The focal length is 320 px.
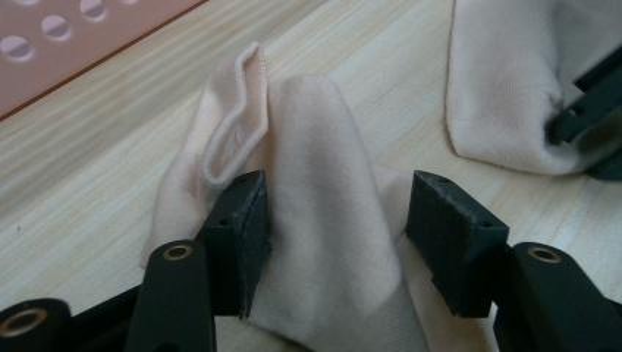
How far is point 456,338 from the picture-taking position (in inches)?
3.75

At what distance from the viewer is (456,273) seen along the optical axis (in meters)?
0.072

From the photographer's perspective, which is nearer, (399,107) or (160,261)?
(160,261)

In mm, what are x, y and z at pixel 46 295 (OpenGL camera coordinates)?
(-87, -39, -103)

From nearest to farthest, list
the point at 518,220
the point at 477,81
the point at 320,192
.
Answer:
the point at 320,192
the point at 518,220
the point at 477,81

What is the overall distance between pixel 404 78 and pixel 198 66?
9.1cm

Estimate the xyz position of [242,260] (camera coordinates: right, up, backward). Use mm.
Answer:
(-14, -18, -68)

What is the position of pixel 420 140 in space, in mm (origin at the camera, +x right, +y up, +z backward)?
(44, 14, -127)

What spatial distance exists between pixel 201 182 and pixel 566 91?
0.150 meters

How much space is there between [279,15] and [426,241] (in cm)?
12.7

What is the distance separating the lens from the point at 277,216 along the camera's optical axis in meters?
0.090

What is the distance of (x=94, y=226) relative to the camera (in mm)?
113

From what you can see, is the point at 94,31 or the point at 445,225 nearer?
the point at 445,225

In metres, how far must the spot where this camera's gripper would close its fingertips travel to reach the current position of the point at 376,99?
0.049

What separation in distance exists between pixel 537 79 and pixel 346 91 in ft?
0.244

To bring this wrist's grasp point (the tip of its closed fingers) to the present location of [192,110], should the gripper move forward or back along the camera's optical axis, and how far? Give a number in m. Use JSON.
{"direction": "forward", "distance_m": 0.019}

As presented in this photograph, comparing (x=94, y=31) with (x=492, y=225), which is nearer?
(x=492, y=225)

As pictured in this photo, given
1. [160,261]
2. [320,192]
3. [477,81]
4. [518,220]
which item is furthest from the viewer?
[477,81]

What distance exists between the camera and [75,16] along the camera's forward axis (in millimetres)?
120

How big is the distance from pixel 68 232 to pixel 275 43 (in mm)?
113

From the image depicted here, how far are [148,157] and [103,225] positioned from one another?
29 mm

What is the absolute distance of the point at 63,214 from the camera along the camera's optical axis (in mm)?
114

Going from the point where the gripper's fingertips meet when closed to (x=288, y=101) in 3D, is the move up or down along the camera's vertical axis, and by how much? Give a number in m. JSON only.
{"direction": "up", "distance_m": 0.033}

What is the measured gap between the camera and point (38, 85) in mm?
128

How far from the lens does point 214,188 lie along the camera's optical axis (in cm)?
8.8

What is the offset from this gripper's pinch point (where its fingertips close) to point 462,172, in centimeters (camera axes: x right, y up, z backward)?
(4.8, 0.9, -0.8)

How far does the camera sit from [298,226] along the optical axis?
0.288 ft
